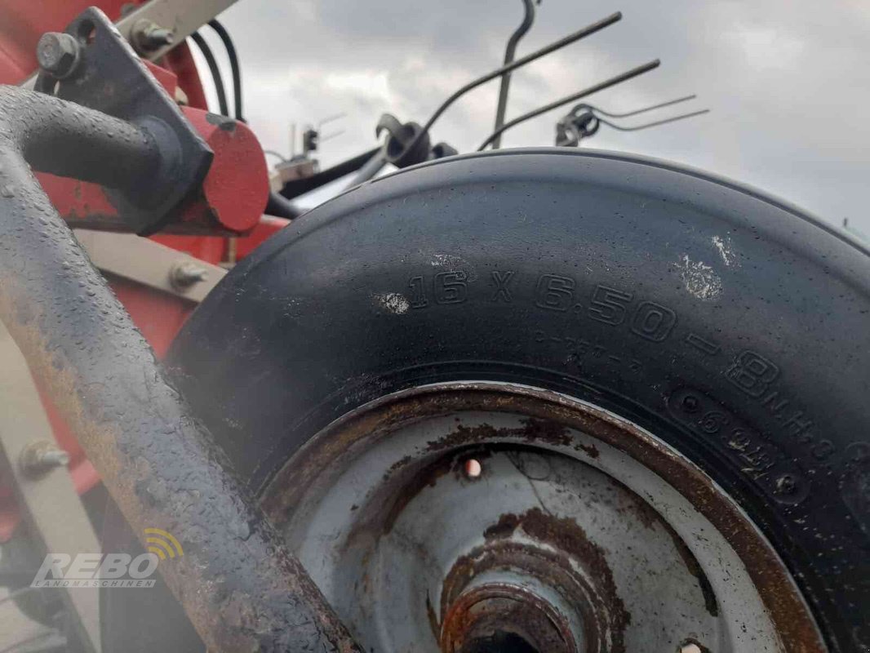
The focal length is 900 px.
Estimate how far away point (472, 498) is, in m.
0.651
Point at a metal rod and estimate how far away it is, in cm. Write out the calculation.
Position in the image: (513, 67)
Edges: (406, 147), (619, 11)
Size in pixels = √((619 − 406)² + (147 − 11)²) = 253 px
True size ≈ 26.9 cm
Distance = focal length × true size ÷ size in pixels = 900 × 26.9 ÷ 253 = 95.7 cm
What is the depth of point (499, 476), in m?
0.645
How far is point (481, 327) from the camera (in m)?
0.587
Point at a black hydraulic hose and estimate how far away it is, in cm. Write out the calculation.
Position in the image: (233, 65)
Edges: (215, 19), (244, 121)
Size in pixels = √((244 − 215)² + (121 − 19)²) = 106 px
True size ≈ 13.1 cm
Distance = focal length × true size ÷ size in pixels = 900 × 13.1 ÷ 106 = 111.2 cm
